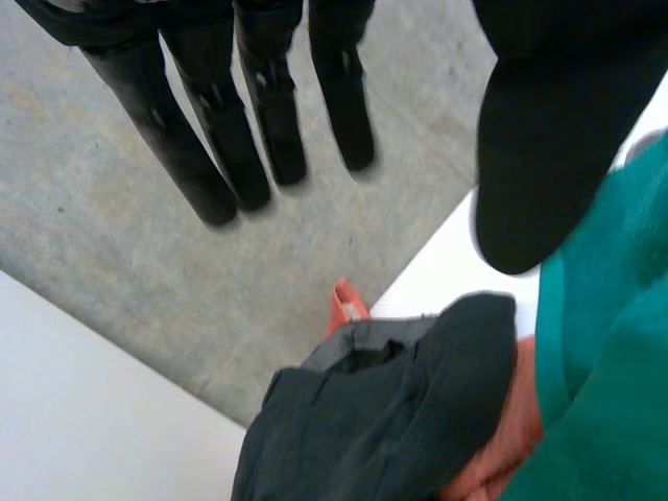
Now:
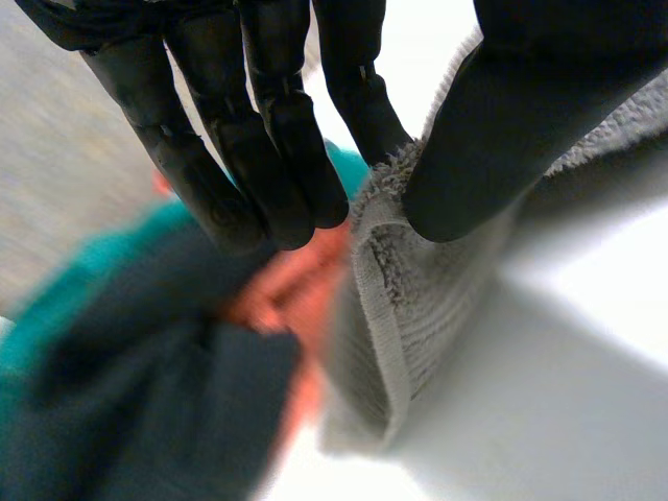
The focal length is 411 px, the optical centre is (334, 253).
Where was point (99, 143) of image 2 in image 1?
[291, 272]
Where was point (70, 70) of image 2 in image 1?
[274, 220]
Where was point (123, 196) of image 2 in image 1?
[306, 314]
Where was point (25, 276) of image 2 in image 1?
[231, 379]
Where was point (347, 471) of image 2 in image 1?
out of view
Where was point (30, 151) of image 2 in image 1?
[243, 283]
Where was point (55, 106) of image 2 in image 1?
[262, 248]
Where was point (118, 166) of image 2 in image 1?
[304, 289]
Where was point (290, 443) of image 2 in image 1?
out of view
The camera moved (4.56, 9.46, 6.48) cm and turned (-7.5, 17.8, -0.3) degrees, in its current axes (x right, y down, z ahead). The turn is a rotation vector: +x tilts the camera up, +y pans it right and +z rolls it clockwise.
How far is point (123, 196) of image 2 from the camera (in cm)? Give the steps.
Match in image 1: (306, 314)
Lens distortion: small
With the camera's turn undone = (306, 314) rotated by (7.5, -17.8, 0.3) degrees = (171, 261)
Disparity in y = 261 - 196 = 65 px
Pixels from centre = 261 - 253 = 8 px
Depth = (focal length * move down - pixels from centre * move ahead) / disparity = (411 * 9.46 - 8 * 6.48) / 65 = (3888.06 - 51.84) / 65 = 3836.22 / 65 = 59.0 cm
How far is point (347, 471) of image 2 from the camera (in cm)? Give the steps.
Match in image 1: out of view, so can't triangulate
Estimated depth: about 15.9 cm
